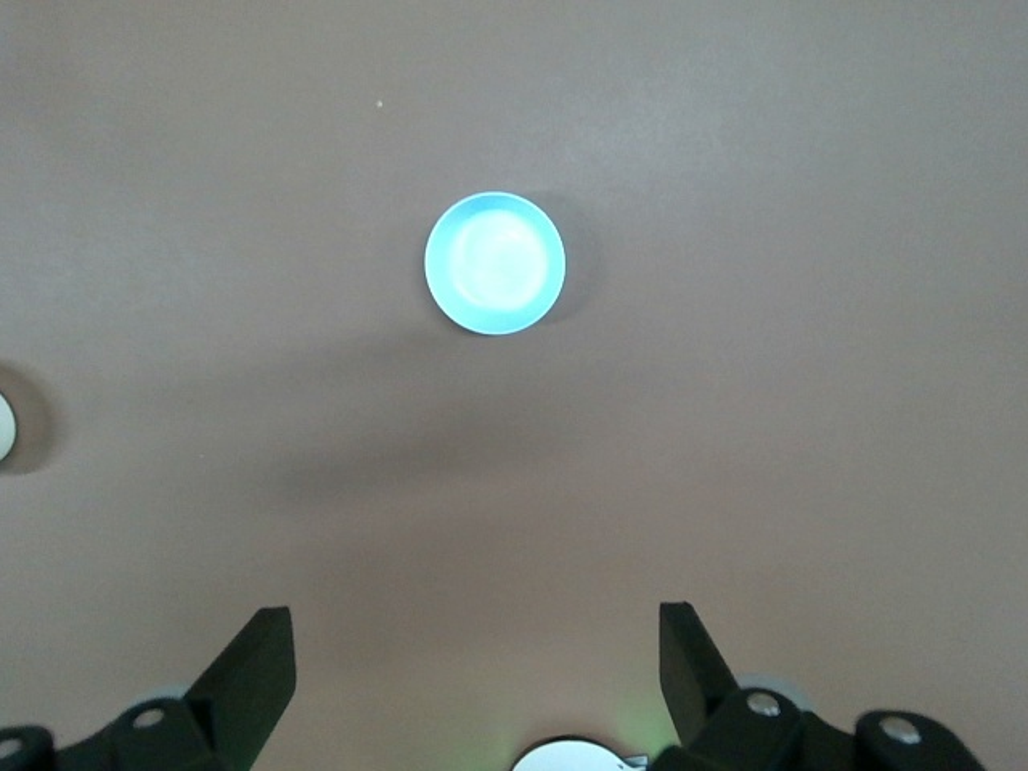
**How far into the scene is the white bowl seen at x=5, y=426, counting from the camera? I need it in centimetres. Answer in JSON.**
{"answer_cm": 60.4}

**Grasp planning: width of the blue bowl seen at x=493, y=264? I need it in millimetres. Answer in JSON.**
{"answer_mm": 125}

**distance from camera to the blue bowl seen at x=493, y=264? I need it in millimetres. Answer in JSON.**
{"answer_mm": 570}

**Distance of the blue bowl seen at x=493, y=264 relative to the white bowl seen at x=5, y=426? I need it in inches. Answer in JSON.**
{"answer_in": 19.9}

